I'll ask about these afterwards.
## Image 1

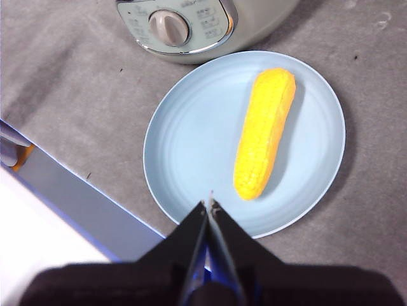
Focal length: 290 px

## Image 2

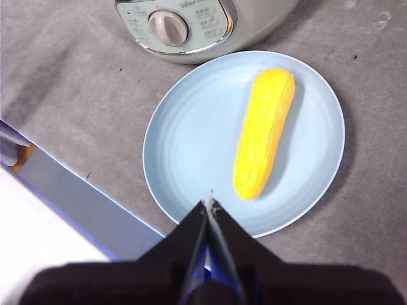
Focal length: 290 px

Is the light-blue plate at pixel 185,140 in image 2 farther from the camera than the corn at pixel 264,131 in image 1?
Yes.

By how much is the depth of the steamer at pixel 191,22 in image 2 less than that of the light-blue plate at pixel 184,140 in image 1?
48 mm.

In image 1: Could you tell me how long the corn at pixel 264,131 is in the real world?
129 mm.

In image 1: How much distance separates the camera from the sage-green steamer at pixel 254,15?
287 mm.

